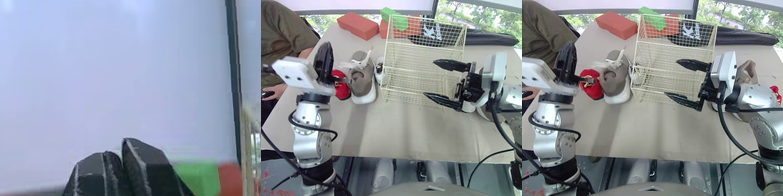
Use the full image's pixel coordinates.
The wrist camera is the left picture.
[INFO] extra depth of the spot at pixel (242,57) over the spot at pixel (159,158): 70 centimetres
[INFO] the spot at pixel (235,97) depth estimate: 77 centimetres
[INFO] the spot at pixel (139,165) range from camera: 7 centimetres
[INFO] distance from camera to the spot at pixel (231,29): 77 centimetres
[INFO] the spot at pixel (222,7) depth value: 78 centimetres
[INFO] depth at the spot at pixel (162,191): 7 centimetres
